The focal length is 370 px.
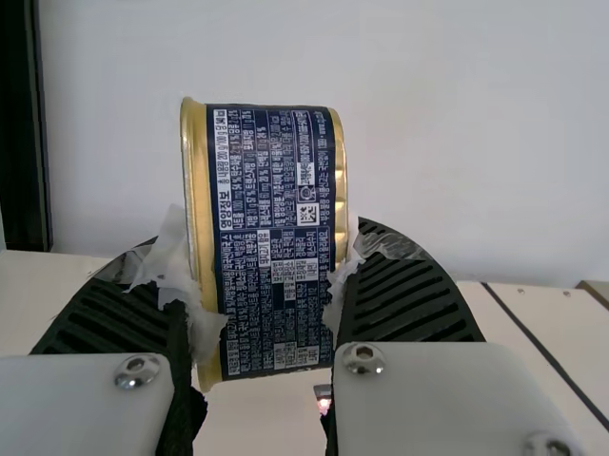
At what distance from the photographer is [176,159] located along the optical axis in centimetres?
49.5

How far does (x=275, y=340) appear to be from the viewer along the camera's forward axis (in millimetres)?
111

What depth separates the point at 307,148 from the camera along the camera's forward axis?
10.5cm

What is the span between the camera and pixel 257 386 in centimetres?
40.6

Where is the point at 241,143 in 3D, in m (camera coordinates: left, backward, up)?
(0.017, -0.101, 0.021)

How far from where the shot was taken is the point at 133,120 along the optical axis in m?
0.454

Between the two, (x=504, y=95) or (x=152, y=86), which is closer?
(x=152, y=86)

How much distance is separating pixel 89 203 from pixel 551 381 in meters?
0.712

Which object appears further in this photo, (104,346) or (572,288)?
(572,288)

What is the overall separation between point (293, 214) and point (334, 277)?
0.89 inches

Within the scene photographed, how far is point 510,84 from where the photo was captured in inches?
20.98

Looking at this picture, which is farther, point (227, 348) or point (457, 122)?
point (457, 122)

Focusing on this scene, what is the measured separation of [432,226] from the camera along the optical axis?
0.652 metres

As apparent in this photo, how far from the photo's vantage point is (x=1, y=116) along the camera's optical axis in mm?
392

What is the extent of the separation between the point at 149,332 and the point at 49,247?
519 mm

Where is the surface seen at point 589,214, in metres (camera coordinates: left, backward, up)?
(-0.531, -0.684, 0.015)

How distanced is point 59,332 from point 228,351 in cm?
4.4

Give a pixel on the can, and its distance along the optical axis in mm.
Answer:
(276, 238), 105 mm
